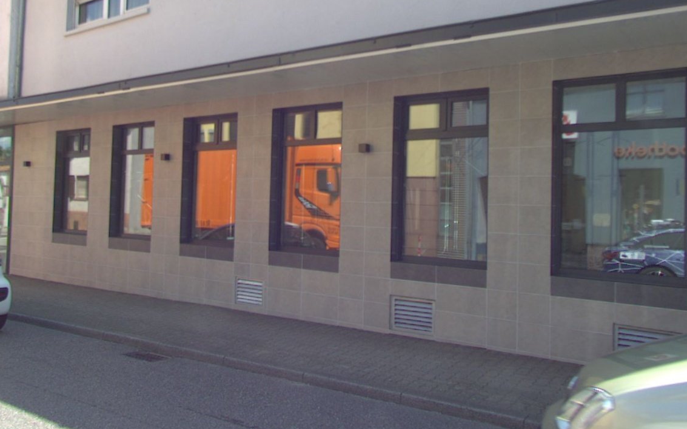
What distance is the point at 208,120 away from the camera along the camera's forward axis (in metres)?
9.36

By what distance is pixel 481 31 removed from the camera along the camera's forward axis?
567 centimetres

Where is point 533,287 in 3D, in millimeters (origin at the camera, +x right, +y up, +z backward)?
(1937, -724, -6598)

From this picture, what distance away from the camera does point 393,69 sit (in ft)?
24.1

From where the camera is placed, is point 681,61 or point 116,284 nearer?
point 681,61

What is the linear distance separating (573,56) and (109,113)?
7.65 meters

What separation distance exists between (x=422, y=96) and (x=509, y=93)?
1.12 meters

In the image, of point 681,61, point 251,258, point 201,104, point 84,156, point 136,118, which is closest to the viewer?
point 681,61

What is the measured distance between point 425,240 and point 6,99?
31.5 feet

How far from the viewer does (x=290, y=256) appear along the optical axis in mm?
8273

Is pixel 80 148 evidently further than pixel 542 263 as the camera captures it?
Yes

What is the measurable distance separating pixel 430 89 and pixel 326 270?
257 cm

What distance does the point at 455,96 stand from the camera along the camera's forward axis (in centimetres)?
724

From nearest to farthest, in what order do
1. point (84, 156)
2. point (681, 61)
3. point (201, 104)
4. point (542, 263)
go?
point (681, 61), point (542, 263), point (201, 104), point (84, 156)

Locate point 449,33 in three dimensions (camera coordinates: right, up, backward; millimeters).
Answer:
(990, 1662, -5801)

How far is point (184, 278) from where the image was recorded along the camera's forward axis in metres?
9.34

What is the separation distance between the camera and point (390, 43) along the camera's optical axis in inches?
237

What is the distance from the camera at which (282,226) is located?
857cm

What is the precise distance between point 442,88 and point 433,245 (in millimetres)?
1816

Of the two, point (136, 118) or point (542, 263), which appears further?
point (136, 118)

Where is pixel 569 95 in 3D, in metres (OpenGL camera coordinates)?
(2.34, 1.22, -6.63)

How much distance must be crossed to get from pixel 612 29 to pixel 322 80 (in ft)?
11.0

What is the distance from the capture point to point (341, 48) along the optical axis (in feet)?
20.9
